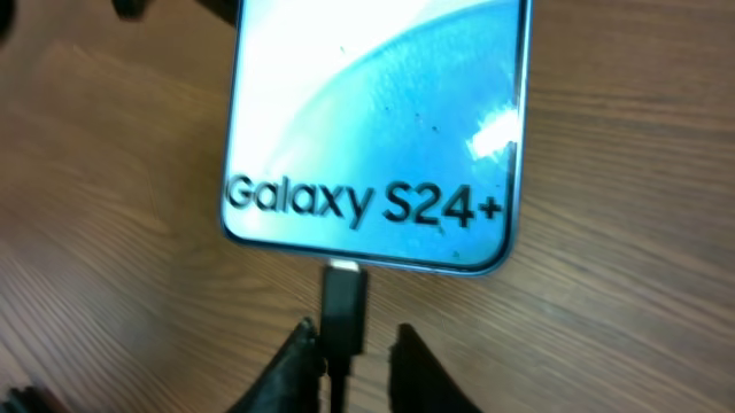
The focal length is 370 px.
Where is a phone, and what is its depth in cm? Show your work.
Position in the image: (373, 154)
Opposite edges: (230, 120), (522, 139)
Size in the image = √((522 - 230)² + (139 - 120)²) = 293 px
True size ≈ 7.4 cm
Distance from the camera = focal length × true size / size in the image = 370 × 7.4 / 293 = 9.3 cm
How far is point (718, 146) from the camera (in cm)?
27.5
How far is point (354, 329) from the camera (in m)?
0.087
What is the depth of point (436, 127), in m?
0.083
